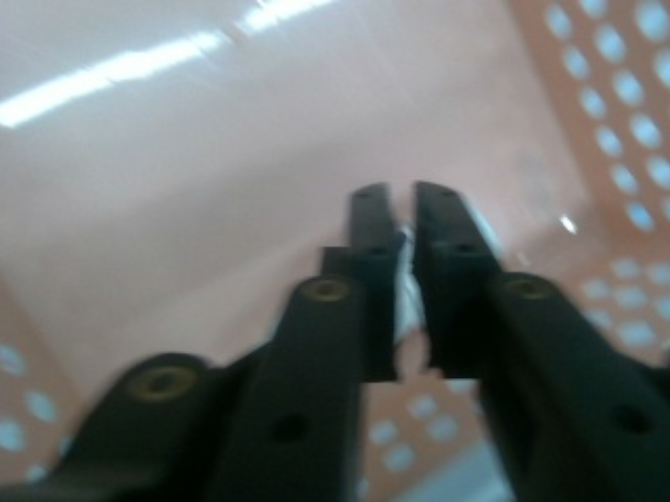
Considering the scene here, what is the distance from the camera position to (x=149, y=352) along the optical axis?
0.15 metres

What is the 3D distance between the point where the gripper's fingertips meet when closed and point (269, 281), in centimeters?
6.5

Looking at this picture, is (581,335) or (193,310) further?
(193,310)

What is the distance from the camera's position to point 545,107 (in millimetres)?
170

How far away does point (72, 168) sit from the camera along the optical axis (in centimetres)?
14.7

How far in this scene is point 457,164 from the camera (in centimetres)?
16.7

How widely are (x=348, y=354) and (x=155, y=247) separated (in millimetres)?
106

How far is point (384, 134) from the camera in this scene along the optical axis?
16.2 cm

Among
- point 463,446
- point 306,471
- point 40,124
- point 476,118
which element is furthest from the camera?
point 476,118

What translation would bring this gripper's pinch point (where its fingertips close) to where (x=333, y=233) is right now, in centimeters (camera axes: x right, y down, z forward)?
(-1.5, -0.2, 5.4)

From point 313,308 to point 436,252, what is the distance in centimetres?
2.6

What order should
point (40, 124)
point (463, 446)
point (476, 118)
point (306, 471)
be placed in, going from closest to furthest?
point (306, 471) → point (463, 446) → point (40, 124) → point (476, 118)

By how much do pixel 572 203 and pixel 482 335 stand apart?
0.12m

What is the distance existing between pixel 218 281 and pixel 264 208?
2.9cm

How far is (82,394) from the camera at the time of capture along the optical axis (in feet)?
0.48

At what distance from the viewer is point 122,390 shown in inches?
2.52

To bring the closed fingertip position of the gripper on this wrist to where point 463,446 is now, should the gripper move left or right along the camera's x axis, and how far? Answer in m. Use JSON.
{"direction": "right", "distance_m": 0.021}

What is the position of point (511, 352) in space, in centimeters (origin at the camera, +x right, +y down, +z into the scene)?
(2.7, 1.6, 6.8)

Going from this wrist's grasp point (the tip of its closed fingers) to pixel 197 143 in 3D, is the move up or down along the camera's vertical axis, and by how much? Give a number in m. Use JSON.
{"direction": "up", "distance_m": 0.031}

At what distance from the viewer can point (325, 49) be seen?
0.16m

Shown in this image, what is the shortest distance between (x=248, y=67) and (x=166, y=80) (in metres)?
0.03

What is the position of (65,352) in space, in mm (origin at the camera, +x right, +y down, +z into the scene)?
(-82, 31, 147)

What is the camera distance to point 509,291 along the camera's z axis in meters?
0.08

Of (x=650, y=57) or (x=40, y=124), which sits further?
(x=40, y=124)

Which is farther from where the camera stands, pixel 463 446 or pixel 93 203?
pixel 93 203

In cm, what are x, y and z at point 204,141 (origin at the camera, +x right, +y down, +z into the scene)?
(-4.2, -3.6, 15.3)

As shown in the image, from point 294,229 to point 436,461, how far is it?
0.281ft
